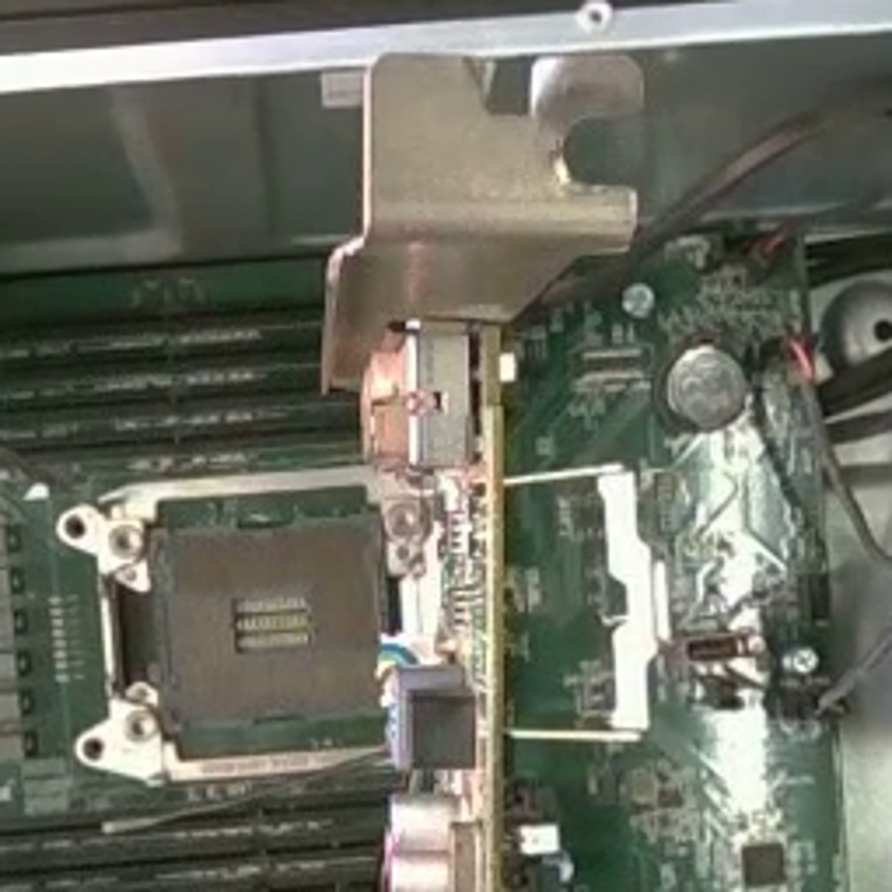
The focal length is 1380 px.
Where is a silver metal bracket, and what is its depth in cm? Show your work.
Position in the image: (477, 218)
Edge pixels: (365, 220), (634, 220)
Size in the image = 634 - 365 = 269 px
True size: about 2.4 cm
Depth = focal length * true size / size in the image = 1380 * 2.4 / 269 = 12.3 cm
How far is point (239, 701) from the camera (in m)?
0.348
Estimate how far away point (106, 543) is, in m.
0.345
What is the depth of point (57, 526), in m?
0.347
